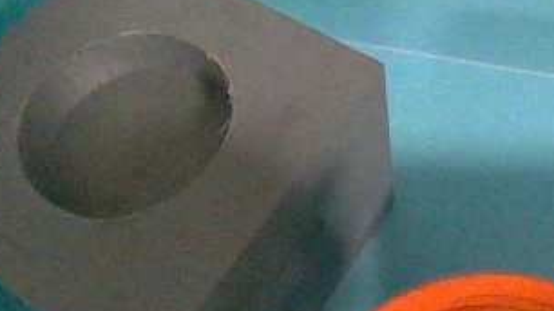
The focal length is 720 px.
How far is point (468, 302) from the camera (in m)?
0.084
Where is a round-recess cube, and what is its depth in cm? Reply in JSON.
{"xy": [145, 161], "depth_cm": 17.6}
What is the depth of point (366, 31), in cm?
27.7
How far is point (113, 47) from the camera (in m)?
0.188
